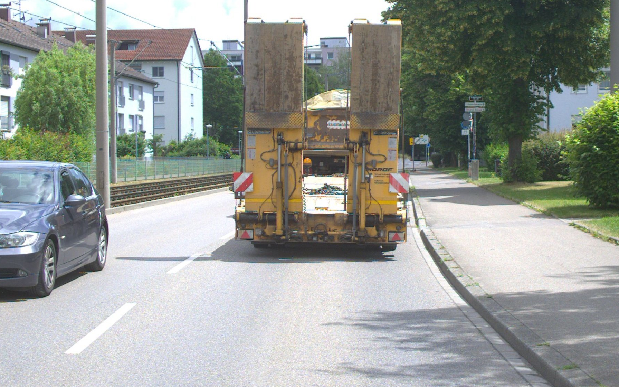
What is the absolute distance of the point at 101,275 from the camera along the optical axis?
1425cm

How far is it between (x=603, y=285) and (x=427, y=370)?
4.71 meters

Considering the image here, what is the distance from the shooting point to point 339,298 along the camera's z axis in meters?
12.6

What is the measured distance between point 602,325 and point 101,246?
22.6ft

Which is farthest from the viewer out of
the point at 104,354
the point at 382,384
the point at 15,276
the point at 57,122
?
the point at 57,122

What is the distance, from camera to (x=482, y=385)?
8.00 meters

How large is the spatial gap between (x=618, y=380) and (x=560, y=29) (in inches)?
1456

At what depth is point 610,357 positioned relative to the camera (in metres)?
8.44

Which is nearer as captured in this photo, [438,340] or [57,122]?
[438,340]

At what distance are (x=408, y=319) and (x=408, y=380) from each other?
3.08m

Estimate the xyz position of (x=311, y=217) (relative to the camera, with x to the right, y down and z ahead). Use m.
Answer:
(0.02, 0.35, 17.01)

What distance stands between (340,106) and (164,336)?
18.4m

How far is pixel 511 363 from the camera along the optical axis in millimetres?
8879

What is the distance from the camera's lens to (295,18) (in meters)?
16.6

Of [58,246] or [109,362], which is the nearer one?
[109,362]

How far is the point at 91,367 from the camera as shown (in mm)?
8347

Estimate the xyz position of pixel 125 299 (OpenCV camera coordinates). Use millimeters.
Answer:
(-1871, 1067, 12060)

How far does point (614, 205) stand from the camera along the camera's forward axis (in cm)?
2585

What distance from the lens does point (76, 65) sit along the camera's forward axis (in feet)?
231

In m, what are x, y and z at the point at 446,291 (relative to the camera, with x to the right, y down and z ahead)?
(1.55, 1.10, 13.41)

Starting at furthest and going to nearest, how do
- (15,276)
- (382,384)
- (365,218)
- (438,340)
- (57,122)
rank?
1. (57,122)
2. (365,218)
3. (15,276)
4. (438,340)
5. (382,384)

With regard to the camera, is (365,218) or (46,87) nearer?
(365,218)

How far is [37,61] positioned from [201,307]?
6276cm
